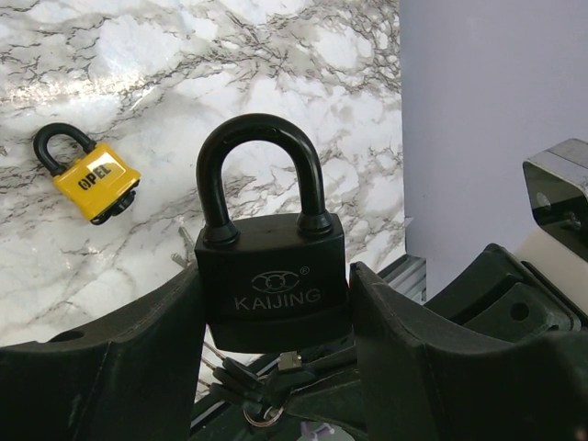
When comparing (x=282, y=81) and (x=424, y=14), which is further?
(x=424, y=14)

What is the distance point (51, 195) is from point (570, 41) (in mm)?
567

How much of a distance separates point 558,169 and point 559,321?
0.06 metres

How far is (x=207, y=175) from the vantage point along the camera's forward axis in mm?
114

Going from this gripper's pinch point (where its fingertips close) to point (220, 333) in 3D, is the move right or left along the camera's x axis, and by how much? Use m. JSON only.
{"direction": "left", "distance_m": 0.022}

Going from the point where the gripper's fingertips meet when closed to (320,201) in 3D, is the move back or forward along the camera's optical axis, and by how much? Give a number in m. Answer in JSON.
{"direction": "back", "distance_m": 0.028}

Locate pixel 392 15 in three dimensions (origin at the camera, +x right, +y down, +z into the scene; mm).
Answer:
(134, -292, 496)

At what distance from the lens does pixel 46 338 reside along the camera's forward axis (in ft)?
0.87

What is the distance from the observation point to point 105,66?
0.26 metres

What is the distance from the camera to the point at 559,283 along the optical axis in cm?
16.1

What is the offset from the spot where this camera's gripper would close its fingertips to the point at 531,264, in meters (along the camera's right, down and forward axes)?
(0.122, 0.001, 0.026)

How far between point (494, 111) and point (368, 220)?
23.5cm

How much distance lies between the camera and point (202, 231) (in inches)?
5.01

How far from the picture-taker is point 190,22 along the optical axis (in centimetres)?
30.2

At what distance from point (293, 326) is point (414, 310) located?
2.08 inches

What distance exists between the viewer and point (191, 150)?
322 mm

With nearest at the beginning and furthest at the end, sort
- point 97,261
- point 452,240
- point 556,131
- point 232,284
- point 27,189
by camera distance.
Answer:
1. point 232,284
2. point 27,189
3. point 97,261
4. point 556,131
5. point 452,240

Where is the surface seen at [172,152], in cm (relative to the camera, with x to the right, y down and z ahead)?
(-10.7, -6.3, 31.0)

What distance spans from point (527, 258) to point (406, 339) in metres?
0.14

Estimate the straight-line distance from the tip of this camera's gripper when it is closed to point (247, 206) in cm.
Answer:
23.4

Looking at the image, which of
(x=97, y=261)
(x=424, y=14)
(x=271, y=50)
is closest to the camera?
(x=97, y=261)

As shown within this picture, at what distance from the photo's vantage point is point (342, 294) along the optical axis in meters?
0.13

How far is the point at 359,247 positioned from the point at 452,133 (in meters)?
0.23

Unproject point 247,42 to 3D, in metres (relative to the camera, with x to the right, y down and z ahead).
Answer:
(-0.047, -0.175, 0.343)

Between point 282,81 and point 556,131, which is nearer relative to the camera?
point 282,81

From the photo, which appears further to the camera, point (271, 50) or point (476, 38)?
point (476, 38)

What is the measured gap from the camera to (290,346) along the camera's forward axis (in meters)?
0.14
